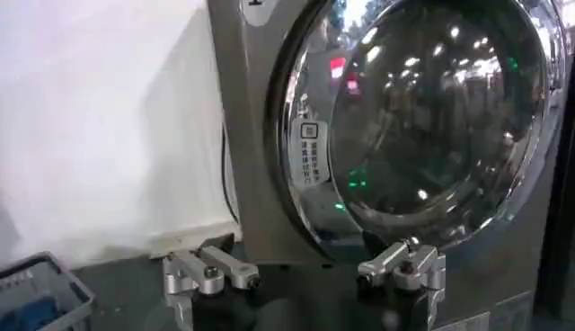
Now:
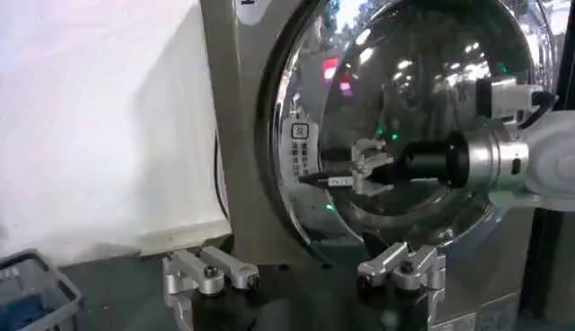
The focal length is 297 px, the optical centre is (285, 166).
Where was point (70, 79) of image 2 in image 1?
[79, 84]
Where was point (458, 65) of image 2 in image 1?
[467, 61]
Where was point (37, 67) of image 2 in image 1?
[47, 73]
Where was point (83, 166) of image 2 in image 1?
[92, 170]
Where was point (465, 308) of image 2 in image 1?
[480, 306]
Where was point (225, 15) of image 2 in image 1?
[232, 16]
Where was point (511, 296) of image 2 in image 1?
[525, 295]
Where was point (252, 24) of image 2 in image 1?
[259, 25]
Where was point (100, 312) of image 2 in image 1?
[112, 314]
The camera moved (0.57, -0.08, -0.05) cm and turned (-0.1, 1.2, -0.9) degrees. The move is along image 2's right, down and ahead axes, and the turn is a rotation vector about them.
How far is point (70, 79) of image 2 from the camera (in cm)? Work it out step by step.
Match in image 1: (79, 84)
Lens distortion: small
With the camera's turn undone = (79, 84) rotated by (0.1, -1.2, 0.9) degrees = (71, 79)
Parallax in x = 71 - 70 = 1 px, too small to triangulate
Estimated depth ≈ 136.6 cm
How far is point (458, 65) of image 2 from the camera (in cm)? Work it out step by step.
Match in image 1: (467, 61)
Lens distortion: small
With the camera's turn undone = (467, 61) rotated by (0.1, -1.2, 0.9) degrees = (460, 65)
Parallax in x = 460 - 458 = 2 px, too small to triangulate
Estimated depth ≈ 51.2 cm
